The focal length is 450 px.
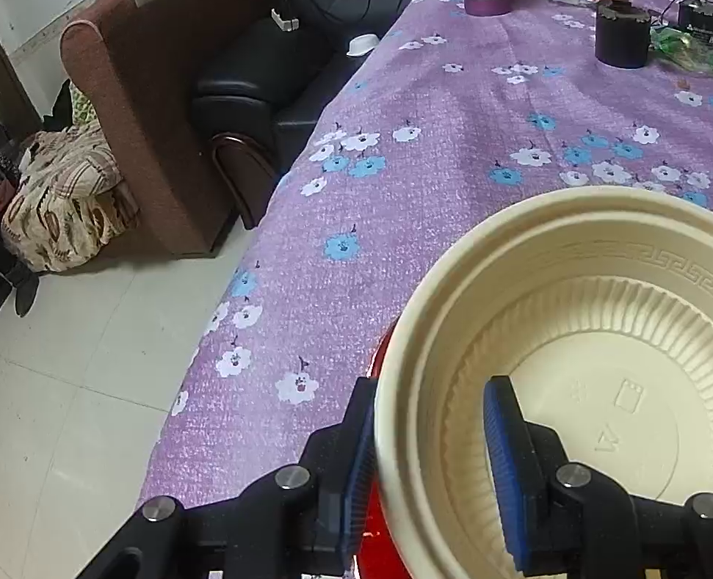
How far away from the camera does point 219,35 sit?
125.6 cm

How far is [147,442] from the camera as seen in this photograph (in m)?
1.128

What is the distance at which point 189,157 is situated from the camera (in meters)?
1.283

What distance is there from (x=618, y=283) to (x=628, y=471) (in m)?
0.066

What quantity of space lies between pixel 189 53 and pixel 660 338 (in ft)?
4.594

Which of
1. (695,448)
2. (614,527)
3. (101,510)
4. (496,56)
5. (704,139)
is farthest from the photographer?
(101,510)

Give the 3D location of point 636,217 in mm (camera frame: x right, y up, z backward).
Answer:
(88, 23, -122)

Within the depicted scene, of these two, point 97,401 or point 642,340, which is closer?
point 642,340

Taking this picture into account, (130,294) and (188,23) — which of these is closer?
(188,23)

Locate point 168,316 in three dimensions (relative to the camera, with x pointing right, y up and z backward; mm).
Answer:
(-622, -91, -1393)

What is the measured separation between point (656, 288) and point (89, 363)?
164.9cm

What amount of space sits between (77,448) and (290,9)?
63.79 inches

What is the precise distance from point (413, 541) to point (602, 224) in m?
0.108

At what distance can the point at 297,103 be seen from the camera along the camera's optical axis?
1.206m

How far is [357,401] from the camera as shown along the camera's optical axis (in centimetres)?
10.8

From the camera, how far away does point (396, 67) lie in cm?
39.9

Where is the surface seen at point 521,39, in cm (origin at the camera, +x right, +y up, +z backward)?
(17.1, 27.5, -41.4)

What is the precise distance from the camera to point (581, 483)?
0.070 meters

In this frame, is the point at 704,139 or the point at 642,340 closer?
the point at 642,340

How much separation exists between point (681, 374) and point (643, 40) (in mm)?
361

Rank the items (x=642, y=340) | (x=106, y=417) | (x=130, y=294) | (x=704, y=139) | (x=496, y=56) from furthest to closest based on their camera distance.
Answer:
(x=130, y=294), (x=106, y=417), (x=496, y=56), (x=704, y=139), (x=642, y=340)

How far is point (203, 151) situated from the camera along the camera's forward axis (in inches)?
52.14

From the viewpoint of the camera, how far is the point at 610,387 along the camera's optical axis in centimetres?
13.5
